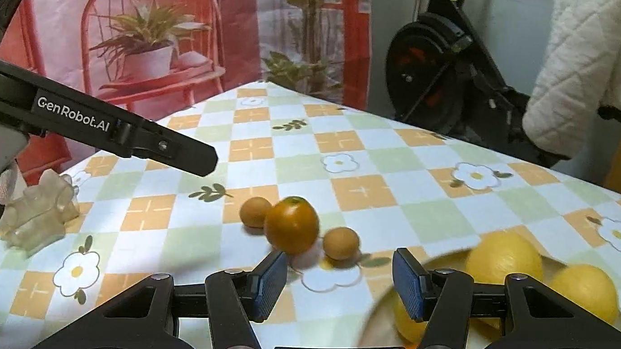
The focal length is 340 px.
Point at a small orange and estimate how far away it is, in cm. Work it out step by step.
Pixel: (291, 220)
Edges: (273, 206), (312, 245)
Size in the image = sqrt((312 - 273)^2 + (245 - 206)^2) = 55 px
Actual size ≈ 4.2 cm
Depth = focal length * actual size / size in the image = 340 * 4.2 / 55 = 26.0 cm
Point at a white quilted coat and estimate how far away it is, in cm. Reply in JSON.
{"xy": [604, 3], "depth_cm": 43.9}
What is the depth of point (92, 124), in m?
0.108
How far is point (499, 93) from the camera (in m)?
0.769
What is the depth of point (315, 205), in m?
0.316
